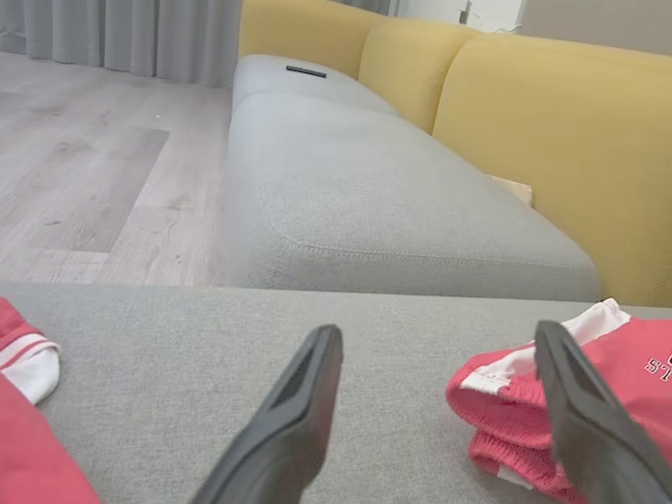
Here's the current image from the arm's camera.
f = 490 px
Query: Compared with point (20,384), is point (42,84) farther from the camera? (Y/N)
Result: Y
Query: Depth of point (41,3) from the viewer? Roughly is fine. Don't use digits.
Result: three hundred twenty-two centimetres
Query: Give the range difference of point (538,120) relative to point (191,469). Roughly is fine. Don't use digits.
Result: eighty-one centimetres
